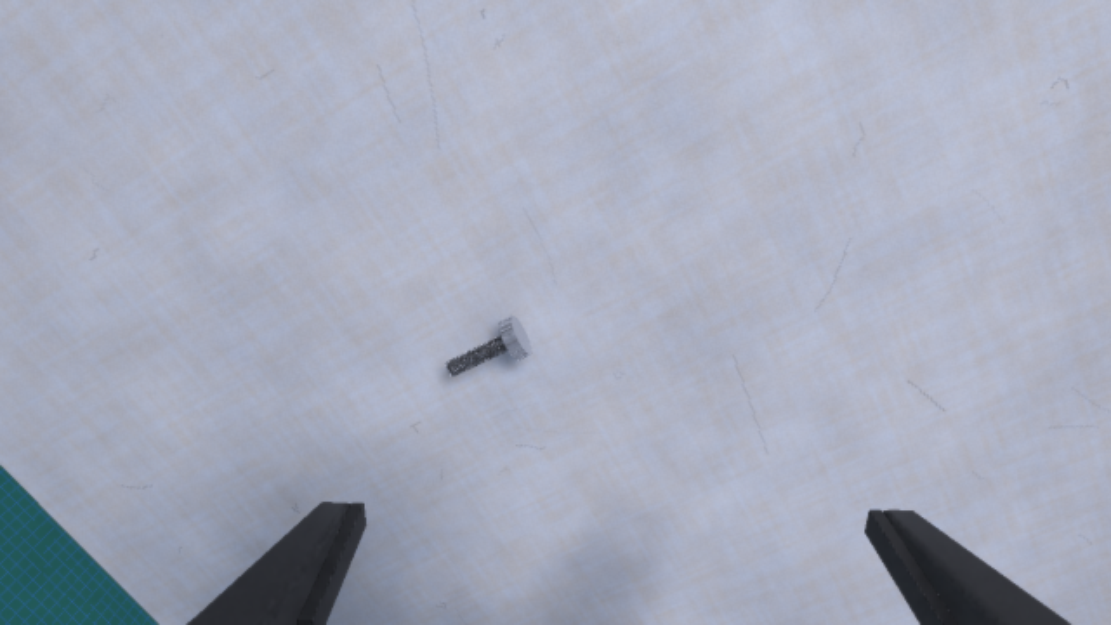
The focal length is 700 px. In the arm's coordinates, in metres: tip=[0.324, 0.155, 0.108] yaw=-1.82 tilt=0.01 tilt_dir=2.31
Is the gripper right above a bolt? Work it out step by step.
Bolt: pixel (493, 348)
Spot straight below the gripper: (595, 301)
Gap right in the picture ~ -0.034 m
Gap up in the picture ~ -0.013 m
Picture right, in the arm's axes = (cos(yaw), sin(yaw)) = (cos(-1.82), sin(-1.82)) = (-0.247, -0.969)
Picture up, in the arm's axes = (-sin(yaw), cos(yaw)) = (0.969, -0.247)
Move = gap right * picture right + gap up * picture up = -0.034 * (-0.247, -0.969) + (-0.013) * (0.969, -0.247) = (-0.004, 0.036) m
Goal = tip + move = (0.324, 0.155) + (-0.004, 0.036) = (0.320, 0.191) m
Distance to move = sqrt((-0.004)**2 + 0.036**2) = 0.036 m
Lined up (within 0.02 m)? 0.036 >= 0.02, so no
